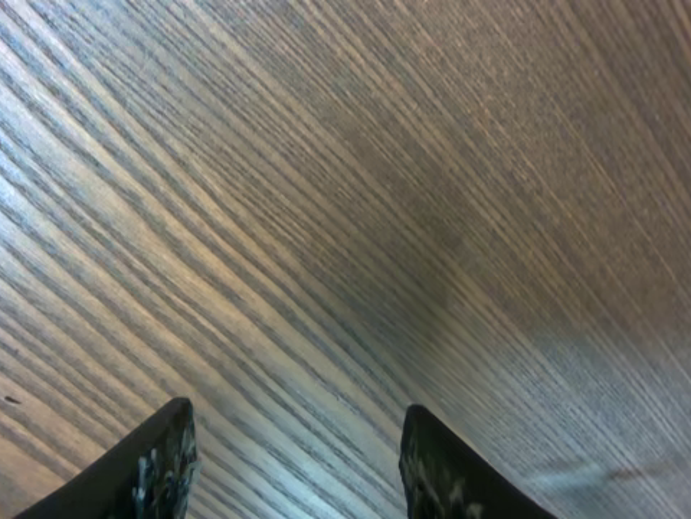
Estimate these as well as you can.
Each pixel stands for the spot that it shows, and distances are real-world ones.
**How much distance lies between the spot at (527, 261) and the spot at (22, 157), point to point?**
around 14.6 cm

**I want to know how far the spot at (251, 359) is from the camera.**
around 14.3 cm

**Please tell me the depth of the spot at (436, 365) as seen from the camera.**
around 15.8 cm

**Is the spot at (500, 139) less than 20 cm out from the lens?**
yes

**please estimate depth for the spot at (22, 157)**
around 11.0 cm

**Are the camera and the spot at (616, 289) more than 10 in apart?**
no

